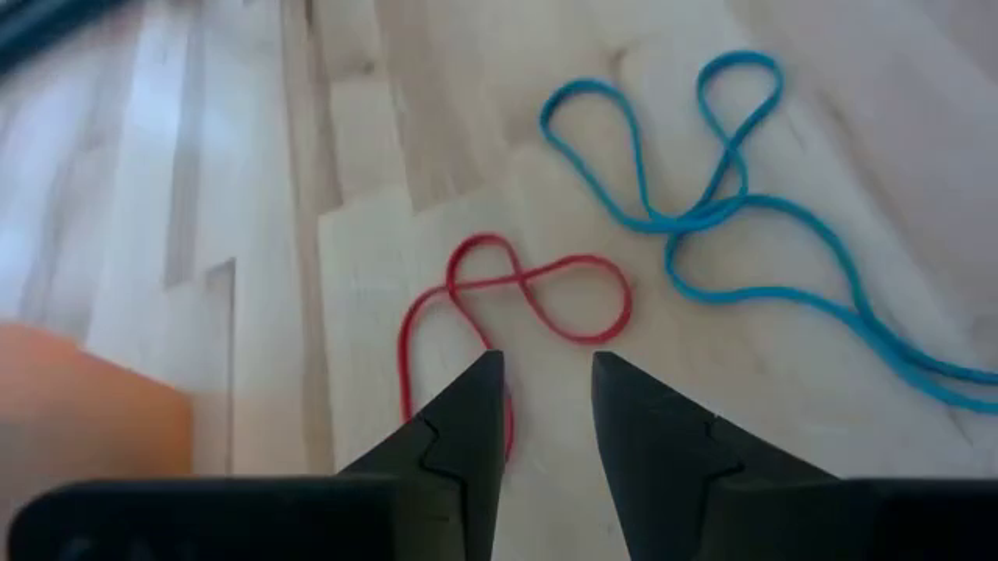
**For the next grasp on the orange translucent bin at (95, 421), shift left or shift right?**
Left

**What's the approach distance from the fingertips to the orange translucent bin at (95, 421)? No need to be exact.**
37 millimeters

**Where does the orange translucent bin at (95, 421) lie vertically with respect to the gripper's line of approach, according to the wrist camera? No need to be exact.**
Down by 39 millimeters

